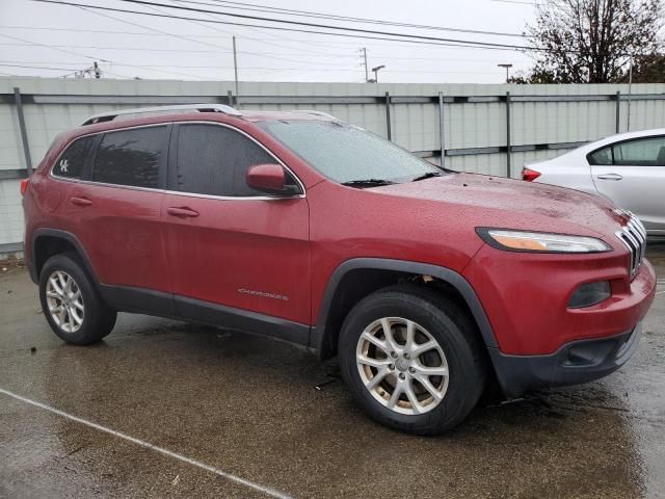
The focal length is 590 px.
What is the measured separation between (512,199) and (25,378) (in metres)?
3.46

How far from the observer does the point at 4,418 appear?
3490mm

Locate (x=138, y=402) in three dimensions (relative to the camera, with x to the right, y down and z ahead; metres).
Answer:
(-1.19, 0.94, 3.61)

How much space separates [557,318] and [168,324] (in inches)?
145

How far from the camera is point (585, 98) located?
45.9 feet

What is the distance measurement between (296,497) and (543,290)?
1.42 m

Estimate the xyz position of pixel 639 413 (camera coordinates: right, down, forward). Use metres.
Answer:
(1.66, 0.89, 3.19)

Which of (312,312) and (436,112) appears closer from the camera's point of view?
(312,312)

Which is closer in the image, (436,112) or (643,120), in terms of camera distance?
(436,112)

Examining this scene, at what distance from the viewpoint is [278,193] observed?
3332 mm

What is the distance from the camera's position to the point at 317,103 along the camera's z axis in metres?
10.7

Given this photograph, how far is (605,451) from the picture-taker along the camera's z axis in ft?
9.26

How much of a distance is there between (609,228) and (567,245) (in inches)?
16.2

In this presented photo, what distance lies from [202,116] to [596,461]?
2990 millimetres

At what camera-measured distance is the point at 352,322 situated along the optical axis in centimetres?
309

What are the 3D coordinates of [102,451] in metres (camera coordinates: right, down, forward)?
(-1.18, 1.04, 3.03)

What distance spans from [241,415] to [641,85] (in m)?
14.8

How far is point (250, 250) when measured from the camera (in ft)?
11.3

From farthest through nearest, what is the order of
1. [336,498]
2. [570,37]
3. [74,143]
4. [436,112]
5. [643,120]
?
[570,37]
[643,120]
[436,112]
[74,143]
[336,498]

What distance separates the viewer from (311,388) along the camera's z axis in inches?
147

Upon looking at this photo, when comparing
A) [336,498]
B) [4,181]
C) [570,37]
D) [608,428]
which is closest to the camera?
[336,498]

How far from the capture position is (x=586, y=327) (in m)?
2.66
